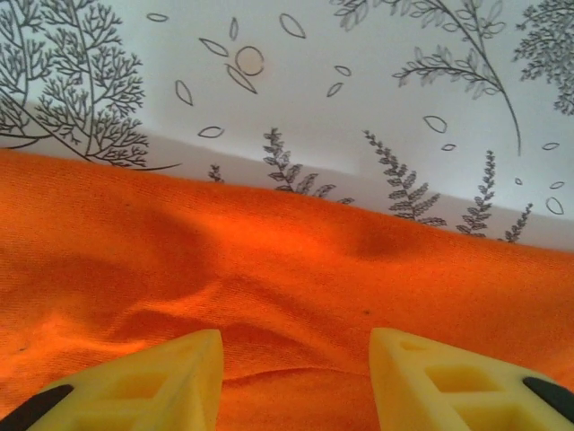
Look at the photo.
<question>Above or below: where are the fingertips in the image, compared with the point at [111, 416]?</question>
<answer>In the image, the fingertips are above the point at [111, 416].</answer>
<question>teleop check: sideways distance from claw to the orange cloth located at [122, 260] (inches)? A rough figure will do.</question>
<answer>My estimate is 2 in to the left.</answer>
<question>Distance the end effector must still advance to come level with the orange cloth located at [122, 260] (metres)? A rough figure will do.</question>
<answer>It's 0.02 m.</answer>
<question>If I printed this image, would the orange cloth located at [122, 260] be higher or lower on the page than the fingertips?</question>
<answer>In the image, the orange cloth located at [122, 260] appears higher than the fingertips.</answer>
